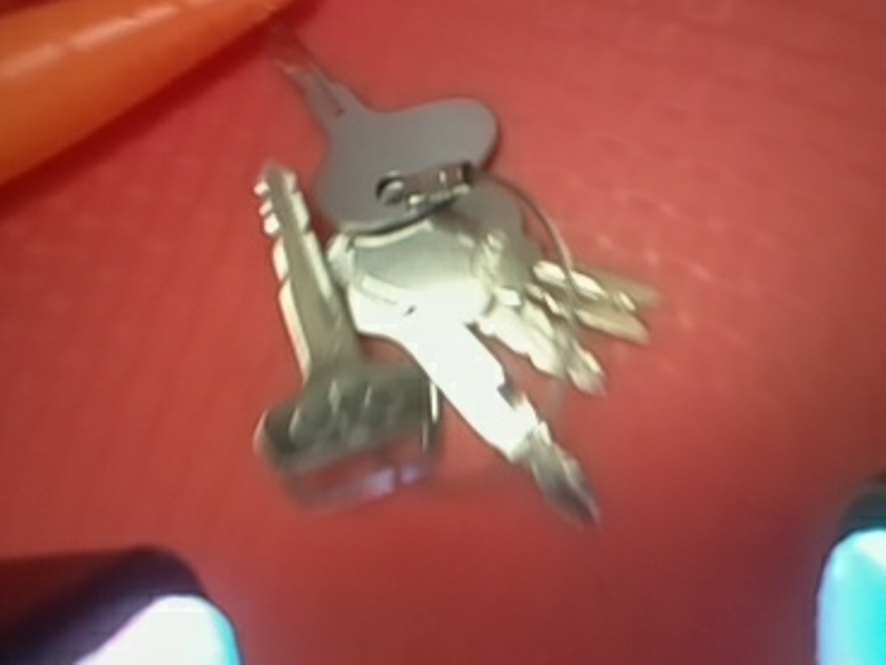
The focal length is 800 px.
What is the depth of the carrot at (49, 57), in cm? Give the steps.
Real size ~ 2.3 cm
Edge pixels: (30, 9), (80, 136)
Size in the image = sqrt((80 - 30)**2 + (136 - 9)**2) = 136 px
Distance = focal length * real size / size in the image = 800 * 2.3 / 136 = 13.5 cm
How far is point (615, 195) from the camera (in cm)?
13.1
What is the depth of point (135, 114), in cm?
14.4
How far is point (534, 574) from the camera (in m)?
0.127
